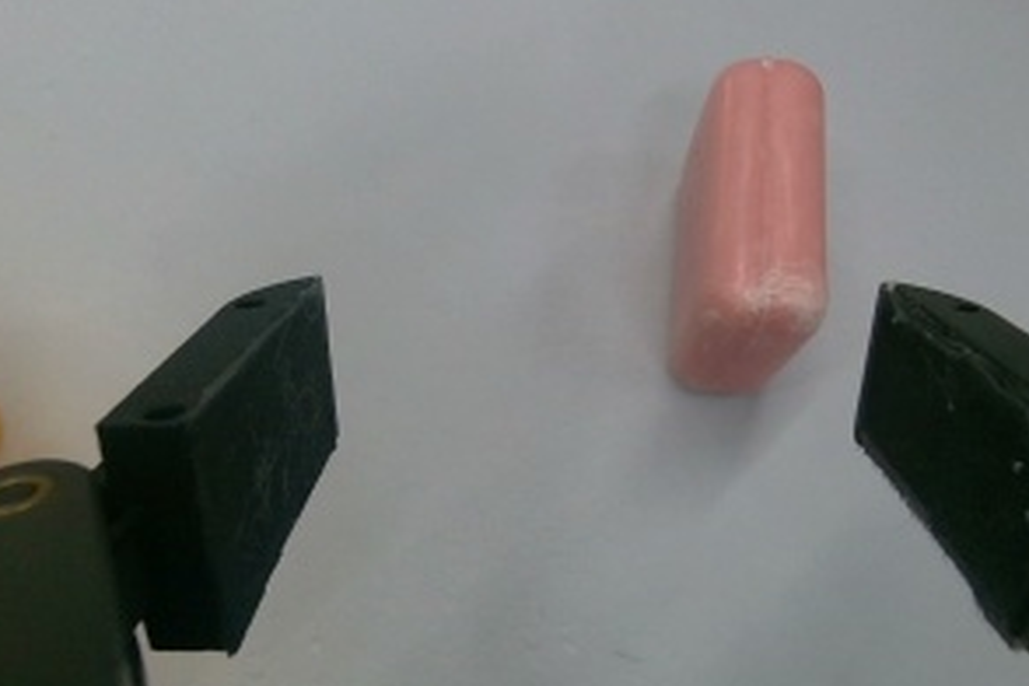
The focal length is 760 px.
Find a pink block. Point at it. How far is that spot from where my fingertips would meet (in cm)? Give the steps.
Where the fingertips would meet: pixel (583, 314), depth: about 10.8 cm
Pink block: pixel (750, 225), depth: about 17.5 cm
Forward = object depth - fingertip depth = 17.5 - 10.8 = 6.7 cm
Right of the fingertips: about 4.2 cm
Down from the fingertips: about -2.3 cm
Straight-line distance = sqrt(forward^2 + right^2 + down^2) = sqrt(6.7^2 + 4.2^2 + (-2.3)^2) = 8.2 cm
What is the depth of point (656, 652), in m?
0.19
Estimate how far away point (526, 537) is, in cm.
20.0
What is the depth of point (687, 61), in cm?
26.1
